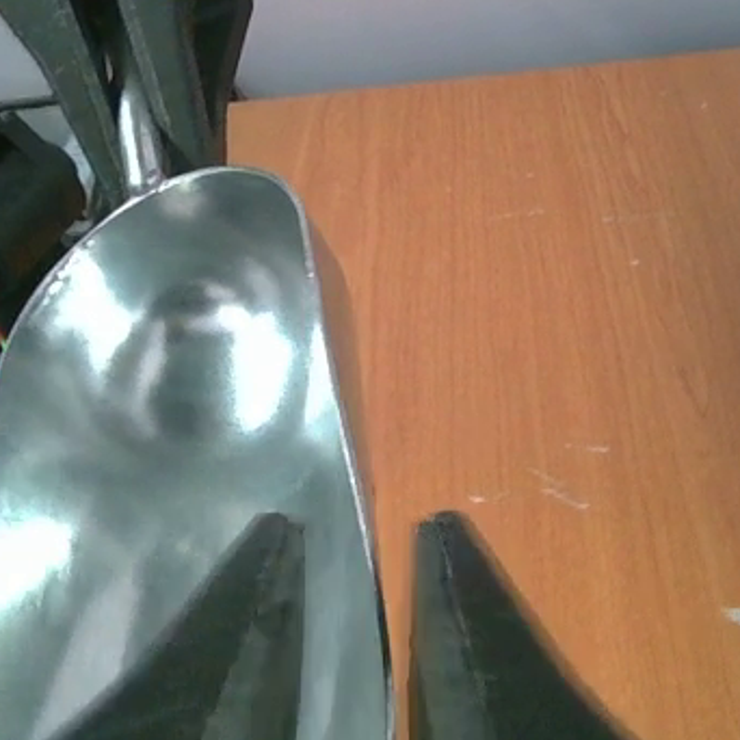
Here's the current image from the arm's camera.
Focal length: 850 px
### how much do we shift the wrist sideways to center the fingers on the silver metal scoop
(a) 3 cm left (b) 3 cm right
a

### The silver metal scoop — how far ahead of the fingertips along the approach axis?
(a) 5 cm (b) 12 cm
a

